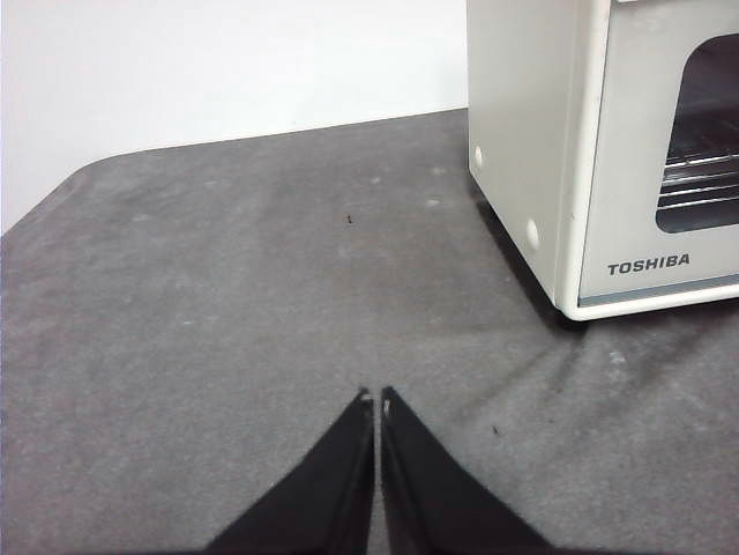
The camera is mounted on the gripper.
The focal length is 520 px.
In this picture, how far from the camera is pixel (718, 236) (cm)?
roughly 25.9 centimetres

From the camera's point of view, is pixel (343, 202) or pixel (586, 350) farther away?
pixel (343, 202)

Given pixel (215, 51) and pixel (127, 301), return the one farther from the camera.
pixel (215, 51)

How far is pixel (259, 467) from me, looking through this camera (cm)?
roughly 25.6 centimetres

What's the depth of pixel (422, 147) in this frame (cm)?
roughly 60.0 centimetres

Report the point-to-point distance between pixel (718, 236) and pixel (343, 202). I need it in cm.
roughly 32.0 centimetres

